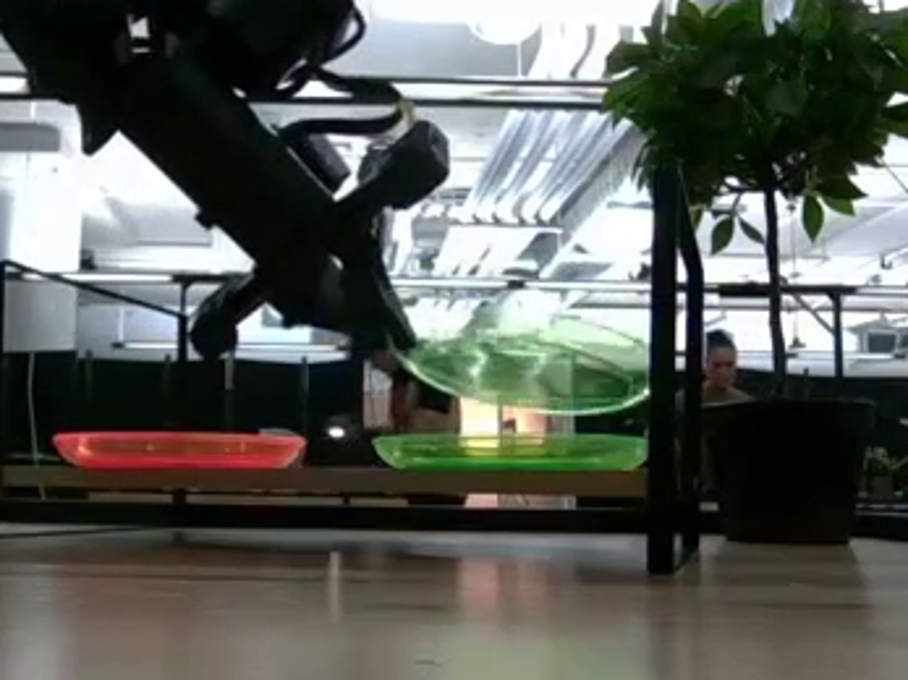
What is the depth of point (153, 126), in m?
0.422
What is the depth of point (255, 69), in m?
0.447
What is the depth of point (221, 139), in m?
0.428
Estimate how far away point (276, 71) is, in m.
0.445
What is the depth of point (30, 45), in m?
0.413
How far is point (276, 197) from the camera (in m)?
0.443
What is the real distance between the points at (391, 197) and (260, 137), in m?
0.075
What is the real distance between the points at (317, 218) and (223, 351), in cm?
10.2
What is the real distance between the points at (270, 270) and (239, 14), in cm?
12.9
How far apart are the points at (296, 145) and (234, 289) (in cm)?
9.0
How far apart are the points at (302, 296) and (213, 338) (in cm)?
5.8
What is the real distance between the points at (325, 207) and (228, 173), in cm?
5.6
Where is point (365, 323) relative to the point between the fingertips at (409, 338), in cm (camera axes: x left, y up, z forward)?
2.8, 0.7, -2.5
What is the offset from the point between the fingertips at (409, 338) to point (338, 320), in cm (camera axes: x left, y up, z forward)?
4.3, 0.8, -3.0
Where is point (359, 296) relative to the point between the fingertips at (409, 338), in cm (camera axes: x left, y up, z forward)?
3.2, 2.0, -4.3
